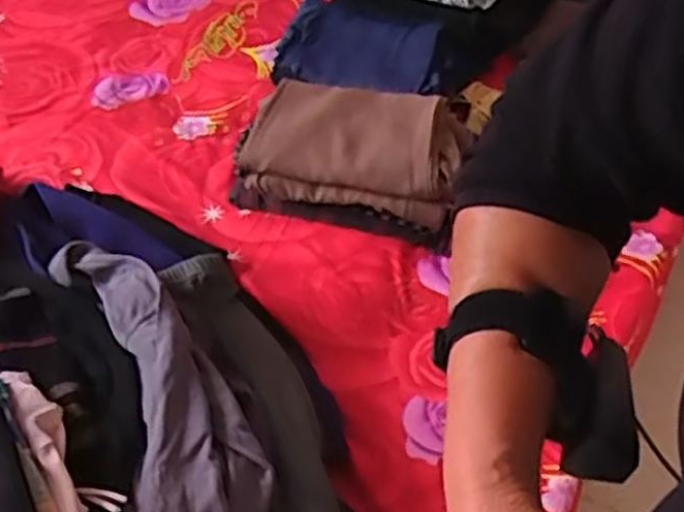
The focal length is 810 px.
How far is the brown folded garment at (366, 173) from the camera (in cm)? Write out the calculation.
Edge pixels: (244, 131), (455, 176)
Physical size ~ 29.2 cm
Size in pixels = sqrt((455 - 244)**2 + (176 - 131)**2) = 216 px
Distance from the camera = focal length * physical size / size in pixels = 810 * 29.2 / 216 = 109.5 cm
